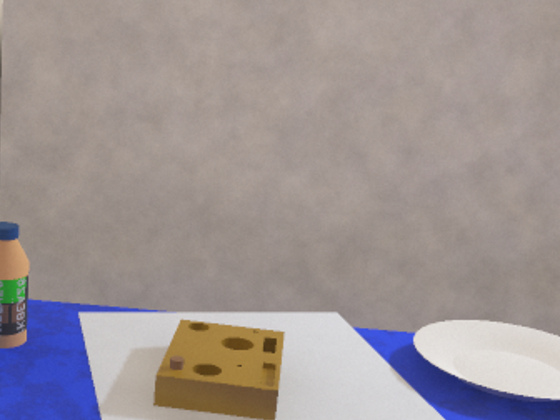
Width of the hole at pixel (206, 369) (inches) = 1.2
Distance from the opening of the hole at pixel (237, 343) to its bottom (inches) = 0.5
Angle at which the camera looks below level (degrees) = 13
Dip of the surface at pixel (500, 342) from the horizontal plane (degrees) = 22
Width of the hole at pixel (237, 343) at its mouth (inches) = 1.4
